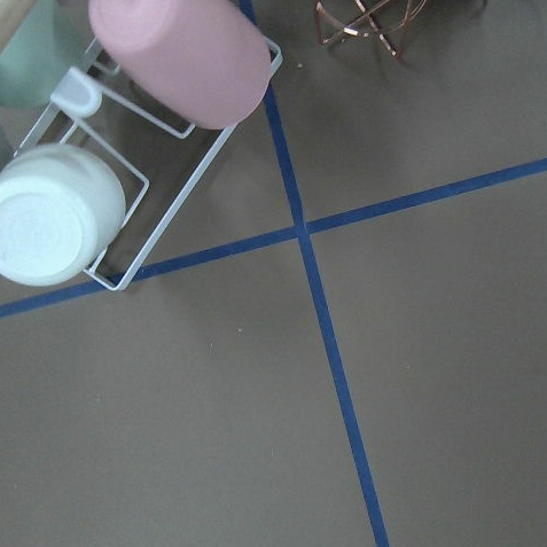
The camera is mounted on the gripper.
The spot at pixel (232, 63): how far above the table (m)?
0.107

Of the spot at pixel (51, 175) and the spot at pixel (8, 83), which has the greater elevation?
spot at pixel (51, 175)

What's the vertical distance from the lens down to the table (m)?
0.424

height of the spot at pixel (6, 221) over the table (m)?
0.164

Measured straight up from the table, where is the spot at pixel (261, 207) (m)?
0.000

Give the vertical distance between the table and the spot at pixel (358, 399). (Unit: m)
0.000

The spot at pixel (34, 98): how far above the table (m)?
0.086

